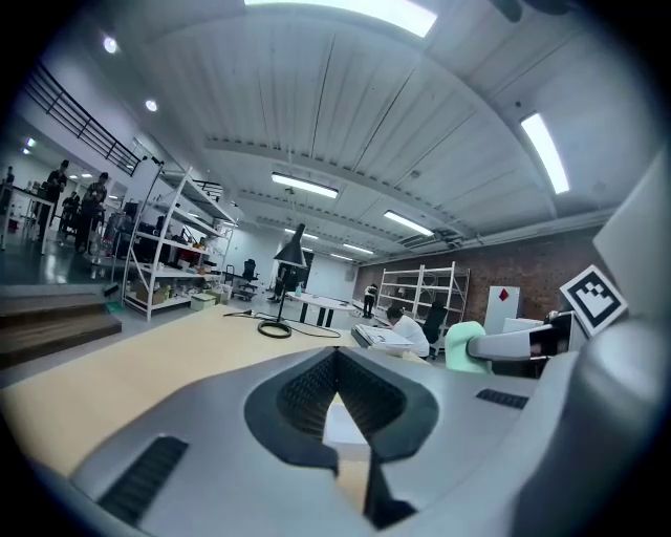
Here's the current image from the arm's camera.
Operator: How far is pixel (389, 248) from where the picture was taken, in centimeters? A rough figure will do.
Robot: 511 cm.
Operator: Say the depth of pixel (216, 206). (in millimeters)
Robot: 2445 mm.
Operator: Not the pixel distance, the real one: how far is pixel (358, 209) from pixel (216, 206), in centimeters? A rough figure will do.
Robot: 315 cm.
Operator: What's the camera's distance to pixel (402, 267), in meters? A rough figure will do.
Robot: 5.40 m.
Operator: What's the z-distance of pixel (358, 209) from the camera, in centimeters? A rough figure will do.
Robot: 385 cm.
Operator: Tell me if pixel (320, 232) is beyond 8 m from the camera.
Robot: No.
